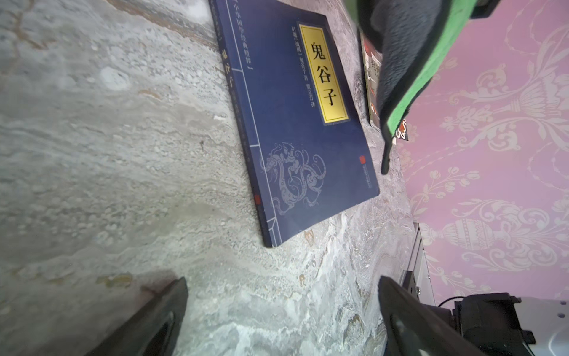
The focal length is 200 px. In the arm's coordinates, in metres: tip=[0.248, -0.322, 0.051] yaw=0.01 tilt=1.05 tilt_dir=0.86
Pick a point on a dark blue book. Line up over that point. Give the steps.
Dark blue book: at (301, 132)
Going straight down, the gripper lands at: (233, 275)
Offset right in the picture ≈ 0.052 m
Offset up in the picture ≈ 0.100 m
Picture right, in the arm's axes = (cos(yaw), sin(yaw)) = (cos(0.01), sin(0.01)) = (1.000, 0.010)
Picture up, in the arm's axes = (-sin(yaw), cos(yaw)) = (-0.010, 1.000)
Move = offset right × picture right + offset up × picture up = 0.052 × (1.000, 0.010) + 0.100 × (-0.010, 1.000) = (0.051, 0.101) m
New position = tip + move = (0.248, -0.322) + (0.051, 0.101) = (0.299, -0.221) m
Distance to move = √(0.051² + 0.101²) = 0.113 m
Lined up to begin with (within 0.02 m)? 0.113 ≥ 0.02, so no
